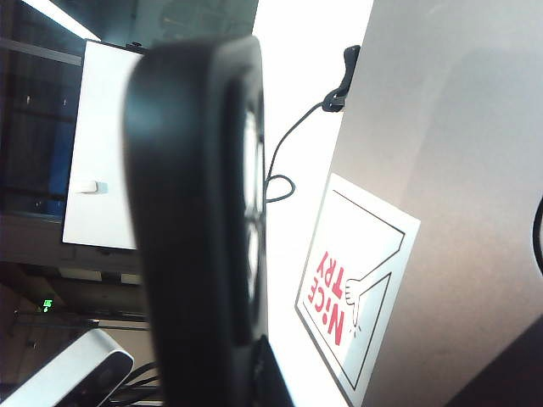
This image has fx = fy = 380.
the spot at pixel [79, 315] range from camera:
466.3 cm
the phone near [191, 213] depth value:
5.9 cm
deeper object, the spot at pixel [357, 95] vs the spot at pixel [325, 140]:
the spot at pixel [325, 140]
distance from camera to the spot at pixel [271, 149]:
46.6 cm
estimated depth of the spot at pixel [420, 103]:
16.4 cm
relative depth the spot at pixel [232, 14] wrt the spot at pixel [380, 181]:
281.6 cm
